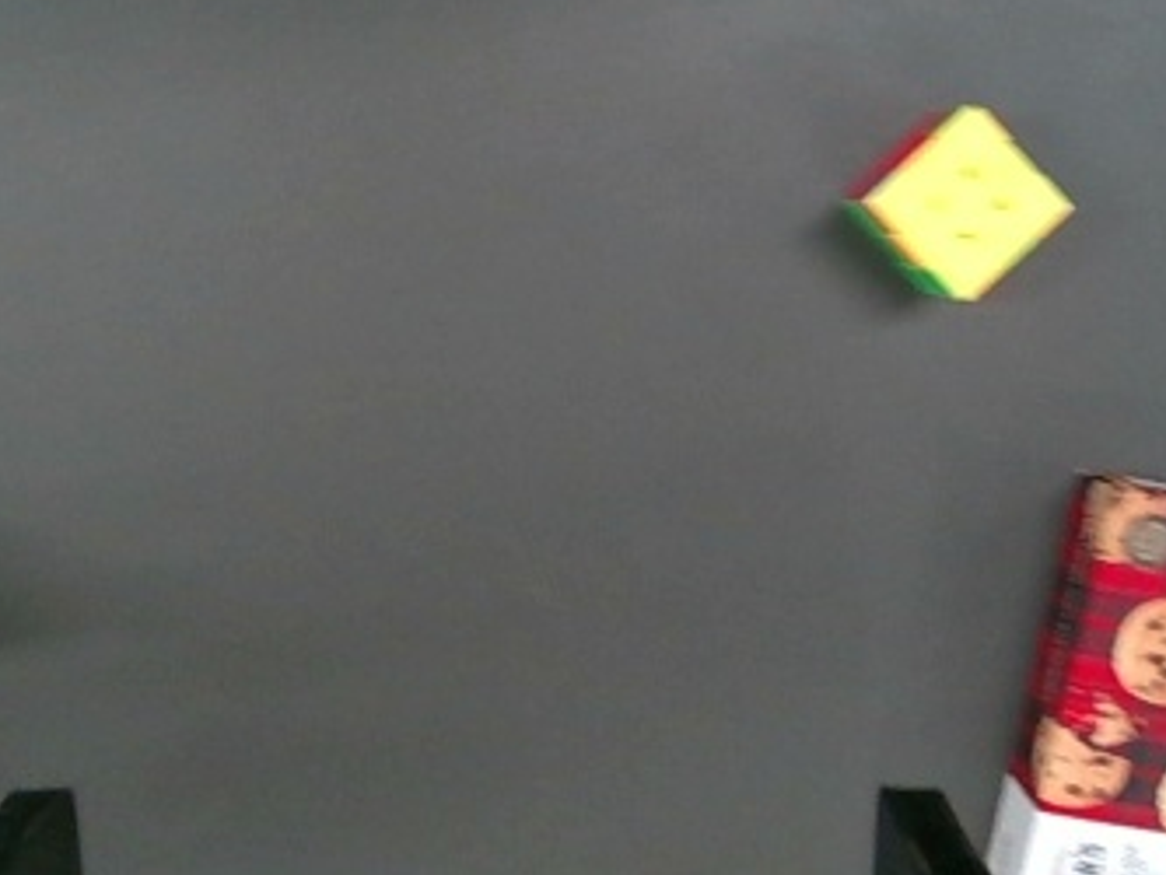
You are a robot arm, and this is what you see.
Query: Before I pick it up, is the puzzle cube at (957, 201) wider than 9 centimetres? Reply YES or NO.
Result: NO
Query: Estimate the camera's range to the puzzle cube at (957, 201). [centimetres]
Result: About 53.3 centimetres from the camera.
